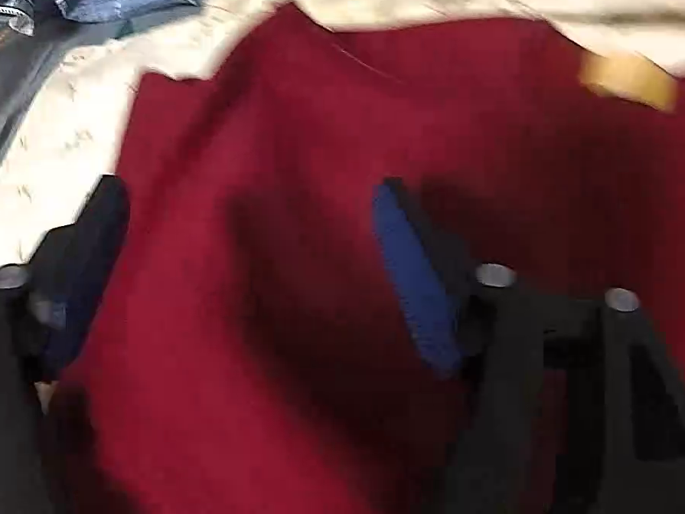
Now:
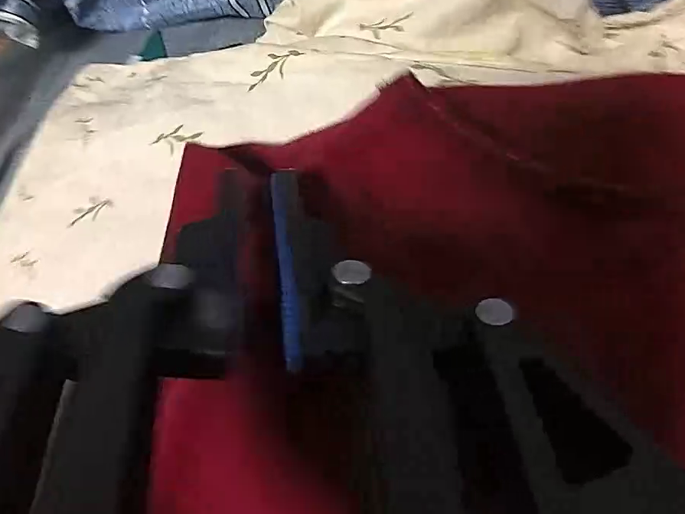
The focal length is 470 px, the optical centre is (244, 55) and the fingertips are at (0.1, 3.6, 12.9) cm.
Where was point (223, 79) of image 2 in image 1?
[173, 45]
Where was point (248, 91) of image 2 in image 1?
[189, 50]
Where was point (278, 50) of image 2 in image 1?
[210, 21]
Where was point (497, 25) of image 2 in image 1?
out of view
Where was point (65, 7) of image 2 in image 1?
[55, 3]
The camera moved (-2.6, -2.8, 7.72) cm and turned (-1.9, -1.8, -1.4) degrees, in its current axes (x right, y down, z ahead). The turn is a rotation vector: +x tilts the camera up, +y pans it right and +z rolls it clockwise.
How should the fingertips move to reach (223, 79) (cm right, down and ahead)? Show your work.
Same point in image 1: (173, 45)
Lens distortion: small
Without the rotation = (173, 45) rotated by (1.9, 1.8, 1.4) degrees = (188, 28)
Disparity in y = 28 - 79 = -51 px
Pixels from centre = 28 - 55 = -27 px
Depth = (focal length × move down - pixels from centre × move ahead) / disparity = (470 × (-2.8) - (-27) × 7.72) / (-51) = (-1316 - (-208.44)) / (-51) = -1107.56 / (-51) = 21.7 cm
Right of the camera = (x - centre x) × depth / focal length = (223 - 244) × 21.7 / 470 = -1.0 cm
Down from the camera = (y - centre y) × depth / focal length = (79 - 55) × 21.7 / 470 = 1.1 cm
Offset = (right, down, depth) - fingertips = (-1.0, 1.1, 21.7) - (0.1, 3.6, 12.9) = (-1.1, -2.5, 8.8) cm
If I closed now, would that point be between the fingertips? no
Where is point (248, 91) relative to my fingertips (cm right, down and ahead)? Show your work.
Same point in image 1: (189, 50)
Lens distortion: small
Without the rotation = (189, 50) rotated by (1.9, 1.8, 1.4) degrees = (204, 33)
Disparity in y = 33 - 91 = -58 px
Pixels from centre = 33 - 55 = -22 px
Depth = (focal length × move down - pixels from centre × move ahead) / disparity = (470 × (-2.8) - (-22) × 7.72) / (-58) = (-1316 - (-169.84)) / (-58) = -1146.16 / (-58) = 19.8 cm
Right of the camera = (x - centre x) × depth / focal length = (248 - 244) × 19.8 / 470 = 0.2 cm
Down from the camera = (y - centre y) × depth / focal length = (91 - 55) × 19.8 / 470 = 1.5 cm
Offset = (right, down, depth) - fingertips = (0.2, 1.5, 19.8) - (0.1, 3.6, 12.9) = (0.1, -2.1, 6.9) cm
If I closed now, would that point be between the fingertips? no
